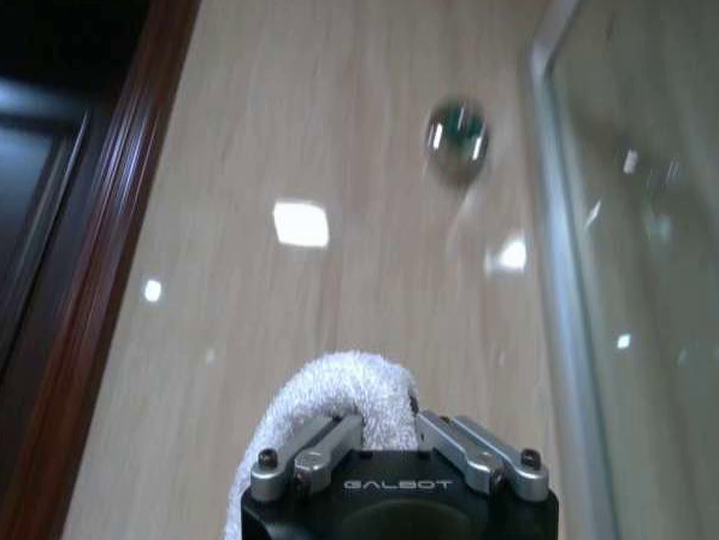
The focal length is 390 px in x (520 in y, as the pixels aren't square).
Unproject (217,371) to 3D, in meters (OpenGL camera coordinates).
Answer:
(-0.163, -0.088, -0.446)

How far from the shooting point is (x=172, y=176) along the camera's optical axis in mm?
516

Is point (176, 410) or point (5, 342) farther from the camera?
point (5, 342)

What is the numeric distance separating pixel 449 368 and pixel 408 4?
1.526 ft

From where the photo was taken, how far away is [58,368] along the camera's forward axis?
1.361 feet

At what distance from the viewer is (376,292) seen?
0.491m

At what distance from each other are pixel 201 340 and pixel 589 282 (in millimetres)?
474

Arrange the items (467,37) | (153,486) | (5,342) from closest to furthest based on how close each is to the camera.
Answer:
(153,486), (5,342), (467,37)

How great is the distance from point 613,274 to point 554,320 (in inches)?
3.10

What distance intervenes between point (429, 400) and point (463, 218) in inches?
7.74

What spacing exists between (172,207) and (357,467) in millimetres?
449

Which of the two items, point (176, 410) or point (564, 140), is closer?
point (176, 410)

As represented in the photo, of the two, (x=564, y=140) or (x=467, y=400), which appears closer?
(x=467, y=400)

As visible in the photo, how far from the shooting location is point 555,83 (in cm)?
57.8

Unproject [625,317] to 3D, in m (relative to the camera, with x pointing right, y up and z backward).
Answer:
(0.309, -0.041, -0.443)

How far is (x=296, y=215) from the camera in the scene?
20.27 inches

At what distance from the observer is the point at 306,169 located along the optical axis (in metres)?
0.538

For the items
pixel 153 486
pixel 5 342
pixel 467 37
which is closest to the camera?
pixel 153 486

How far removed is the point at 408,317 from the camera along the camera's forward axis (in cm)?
48.3

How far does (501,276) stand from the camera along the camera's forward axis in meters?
0.509

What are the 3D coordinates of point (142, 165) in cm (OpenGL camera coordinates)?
(-28.1, 10.1, -50.6)

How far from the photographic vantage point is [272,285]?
1.582 feet

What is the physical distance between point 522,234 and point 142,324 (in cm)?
48.9
